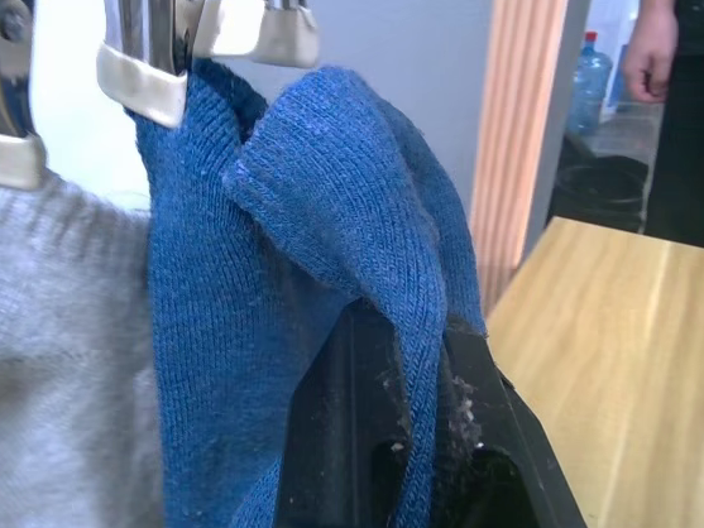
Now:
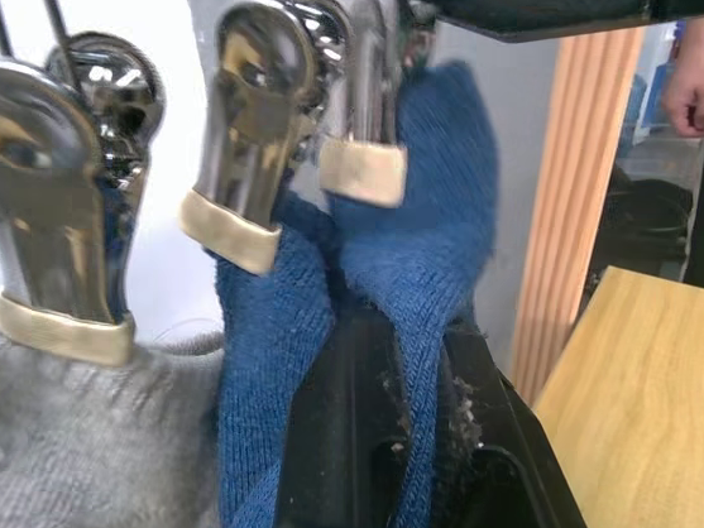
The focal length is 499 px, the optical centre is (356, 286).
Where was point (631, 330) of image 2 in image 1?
[570, 271]
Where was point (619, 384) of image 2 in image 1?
[555, 318]
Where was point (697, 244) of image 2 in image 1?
[652, 209]
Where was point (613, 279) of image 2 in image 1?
[557, 228]
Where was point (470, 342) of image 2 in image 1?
on the gripper
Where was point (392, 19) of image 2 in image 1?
out of view
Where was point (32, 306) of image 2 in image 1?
out of view
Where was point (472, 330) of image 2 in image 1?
on the gripper
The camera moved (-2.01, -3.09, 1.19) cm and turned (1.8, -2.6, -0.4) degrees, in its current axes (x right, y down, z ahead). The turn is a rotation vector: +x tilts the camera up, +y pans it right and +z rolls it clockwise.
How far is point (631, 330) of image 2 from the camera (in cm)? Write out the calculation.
Same point in image 1: (570, 271)
Lens distortion: small
Without the rotation = (570, 271) rotated by (-1.8, 2.6, 0.4) degrees = (597, 288)
Parallax in y = 288 - 330 = -42 px
Pixels from centre = 288 - 286 = 2 px
Depth = (focal length * move down - pixels from centre * move ahead) / parallax = (499 * (-3.09) - 2 * 1.19) / (-42) = (-1541.91 - 2.38) / (-42) = -1544.29 / (-42) = 36.8 cm
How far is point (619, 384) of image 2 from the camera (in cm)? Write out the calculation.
Same point in image 1: (555, 318)
Lens distortion: small
Without the rotation = (555, 318) rotated by (-1.8, 2.6, 0.4) degrees = (582, 336)
Parallax in y = 336 - 384 = -48 px
Pixels from centre = 336 - 286 = 50 px
Depth = (focal length * move down - pixels from centre * move ahead) / parallax = (499 * (-3.09) - 50 * 1.19) / (-48) = (-1541.91 - 59.5) / (-48) = -1601.41 / (-48) = 33.4 cm
